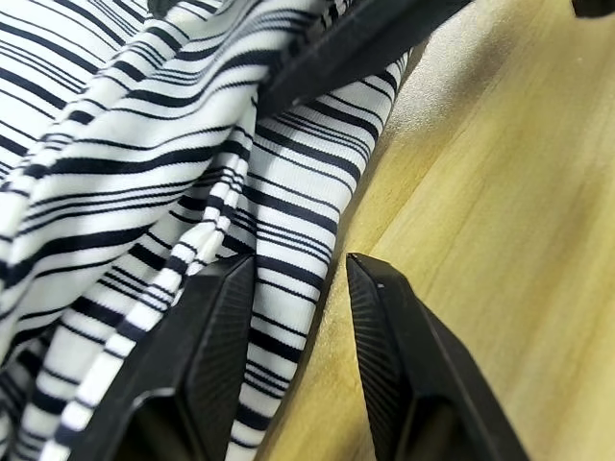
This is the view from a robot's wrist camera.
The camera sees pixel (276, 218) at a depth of 9.6 cm.
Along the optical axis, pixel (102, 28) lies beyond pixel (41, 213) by 3.5 cm.
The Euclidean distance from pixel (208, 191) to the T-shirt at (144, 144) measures 2.1 cm.
